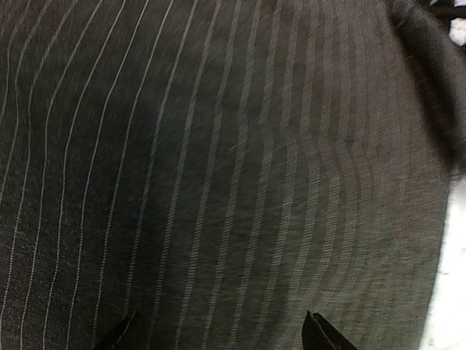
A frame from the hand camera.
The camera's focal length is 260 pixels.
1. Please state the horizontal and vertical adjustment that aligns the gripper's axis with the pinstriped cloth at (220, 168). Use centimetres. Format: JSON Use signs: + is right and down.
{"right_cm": -0.1, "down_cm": -4.8}
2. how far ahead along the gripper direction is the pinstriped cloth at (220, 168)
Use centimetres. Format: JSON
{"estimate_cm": 4.8}
